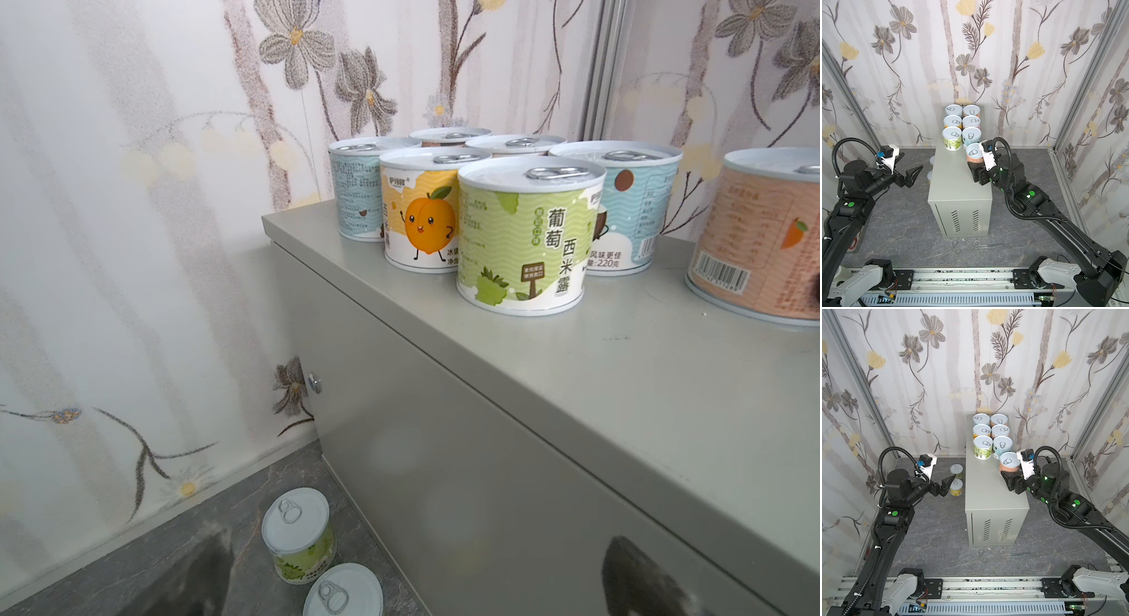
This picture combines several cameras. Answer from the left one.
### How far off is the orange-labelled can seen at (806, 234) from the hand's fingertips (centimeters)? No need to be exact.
About 20 centimeters.

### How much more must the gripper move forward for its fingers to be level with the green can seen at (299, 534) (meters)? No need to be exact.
About 0.22 meters.

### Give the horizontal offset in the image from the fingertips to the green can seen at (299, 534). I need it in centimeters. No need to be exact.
Left 12 centimeters.

